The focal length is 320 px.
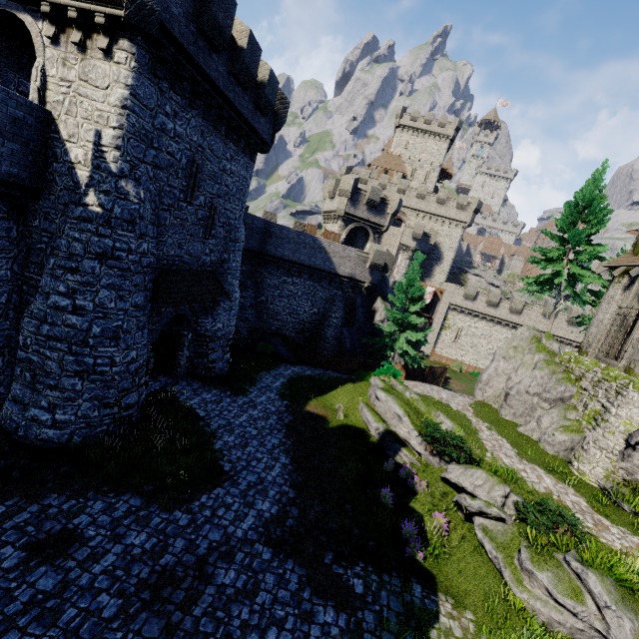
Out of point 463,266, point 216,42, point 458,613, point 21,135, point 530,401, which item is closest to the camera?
point 458,613

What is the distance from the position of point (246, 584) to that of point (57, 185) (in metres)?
13.9

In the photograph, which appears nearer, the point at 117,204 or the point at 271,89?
the point at 117,204

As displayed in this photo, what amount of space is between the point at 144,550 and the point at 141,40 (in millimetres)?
15121

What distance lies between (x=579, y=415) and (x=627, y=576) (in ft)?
33.5

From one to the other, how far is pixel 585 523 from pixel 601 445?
4791 mm

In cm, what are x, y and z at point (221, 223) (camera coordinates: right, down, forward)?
(-544, -533, 1767)

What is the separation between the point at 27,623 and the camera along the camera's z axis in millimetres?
6672

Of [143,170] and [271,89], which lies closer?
[143,170]

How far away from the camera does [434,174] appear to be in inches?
2320

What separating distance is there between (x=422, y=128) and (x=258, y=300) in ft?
166

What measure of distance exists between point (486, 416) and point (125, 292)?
20097 millimetres

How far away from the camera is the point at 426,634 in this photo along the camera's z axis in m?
8.23

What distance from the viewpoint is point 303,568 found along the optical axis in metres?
9.35

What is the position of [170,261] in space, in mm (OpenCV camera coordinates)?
(-6792, -2658, 14539)

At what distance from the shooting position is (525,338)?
24.5 m

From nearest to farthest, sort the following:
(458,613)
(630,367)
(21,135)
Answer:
(458,613), (21,135), (630,367)

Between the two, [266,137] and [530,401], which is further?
[530,401]

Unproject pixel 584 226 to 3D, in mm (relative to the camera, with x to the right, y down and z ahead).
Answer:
(61501, -21658, 74125)

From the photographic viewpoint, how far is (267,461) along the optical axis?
1354cm

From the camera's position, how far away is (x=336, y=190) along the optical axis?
33.1 metres

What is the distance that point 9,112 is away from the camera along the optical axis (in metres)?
9.62

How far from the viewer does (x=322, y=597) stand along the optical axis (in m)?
8.58
